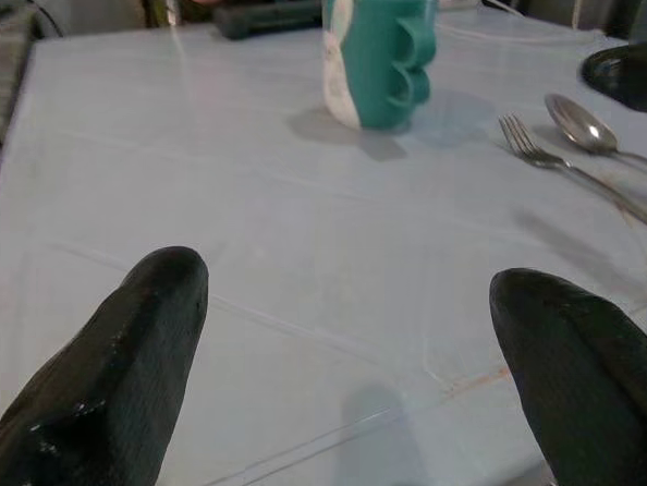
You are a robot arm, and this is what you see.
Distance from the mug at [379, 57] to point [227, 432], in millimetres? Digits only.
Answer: 257
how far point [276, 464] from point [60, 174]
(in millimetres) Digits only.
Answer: 259
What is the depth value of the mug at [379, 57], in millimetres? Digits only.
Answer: 304
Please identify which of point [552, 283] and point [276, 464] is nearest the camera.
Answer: point [552, 283]
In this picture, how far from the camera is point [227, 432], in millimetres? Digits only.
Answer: 146
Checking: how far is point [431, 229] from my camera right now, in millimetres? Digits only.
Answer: 243
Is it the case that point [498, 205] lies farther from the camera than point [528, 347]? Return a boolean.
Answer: True
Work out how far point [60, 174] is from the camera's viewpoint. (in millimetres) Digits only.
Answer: 300
